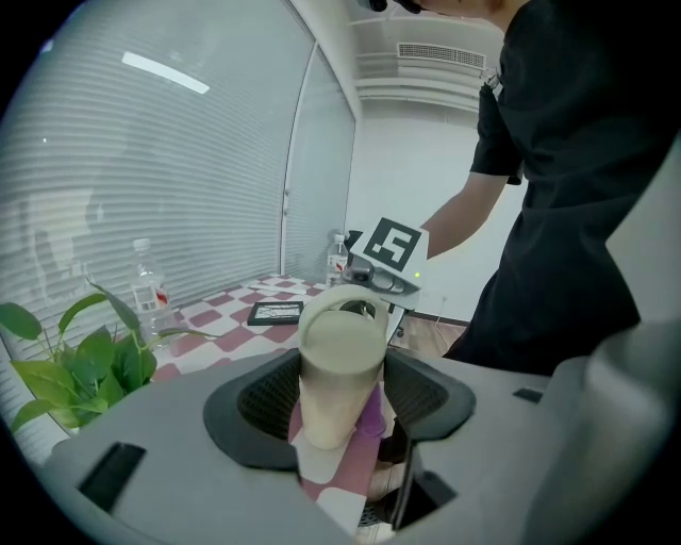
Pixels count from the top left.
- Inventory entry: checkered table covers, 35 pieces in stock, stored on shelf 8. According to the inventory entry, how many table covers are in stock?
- 35 pieces
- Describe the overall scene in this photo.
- A gripper is holding a pale cup near a table with a checkered cover, in a room with blinds behind glass panels. A person in a dark short-sleeved top stands on the right, near a device carrying a black-and-white square marker. A leafy green plant and clear bottles are on the left side of the scene.
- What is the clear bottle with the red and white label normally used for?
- It is normally used for holding drinking water.
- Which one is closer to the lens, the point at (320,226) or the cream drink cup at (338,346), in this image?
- The cream drink cup at (338,346).
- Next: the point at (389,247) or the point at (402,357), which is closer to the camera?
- The point at (402,357).
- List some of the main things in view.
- Pale cup, gripper, bottles, green plant, checkered tablecloth, person, square marker
